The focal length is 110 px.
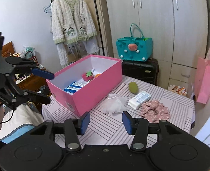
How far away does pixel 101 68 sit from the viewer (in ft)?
1.935

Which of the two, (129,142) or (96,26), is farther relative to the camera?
(96,26)

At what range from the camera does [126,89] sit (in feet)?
1.582

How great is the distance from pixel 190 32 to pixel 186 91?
0.629 meters

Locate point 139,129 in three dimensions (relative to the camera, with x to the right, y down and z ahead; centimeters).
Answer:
(2.7, 3.4, 7.7)

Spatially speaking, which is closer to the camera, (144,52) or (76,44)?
(144,52)

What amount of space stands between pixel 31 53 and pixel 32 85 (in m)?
0.487

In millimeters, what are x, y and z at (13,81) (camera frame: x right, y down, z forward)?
(-162, -8, 144)

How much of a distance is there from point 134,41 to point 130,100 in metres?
0.688

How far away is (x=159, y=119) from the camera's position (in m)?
0.303

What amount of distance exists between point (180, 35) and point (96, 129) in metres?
1.042

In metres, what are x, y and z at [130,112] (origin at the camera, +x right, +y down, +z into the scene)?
(0.090, 0.095, 0.370)

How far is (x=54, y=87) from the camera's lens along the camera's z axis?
0.374 meters

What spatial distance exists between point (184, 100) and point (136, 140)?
1.444 feet

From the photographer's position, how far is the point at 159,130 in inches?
2.99

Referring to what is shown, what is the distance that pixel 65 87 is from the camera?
52.3 cm

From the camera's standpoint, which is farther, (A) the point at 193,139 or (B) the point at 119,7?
(B) the point at 119,7

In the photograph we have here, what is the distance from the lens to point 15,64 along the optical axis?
0.599ft

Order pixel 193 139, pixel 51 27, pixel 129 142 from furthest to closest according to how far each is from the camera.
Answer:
pixel 51 27 → pixel 129 142 → pixel 193 139

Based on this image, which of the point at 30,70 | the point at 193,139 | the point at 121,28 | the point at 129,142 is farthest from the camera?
the point at 121,28

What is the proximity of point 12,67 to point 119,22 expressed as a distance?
3.765ft

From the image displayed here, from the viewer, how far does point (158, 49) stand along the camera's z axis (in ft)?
3.211

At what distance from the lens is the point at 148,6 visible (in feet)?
2.571
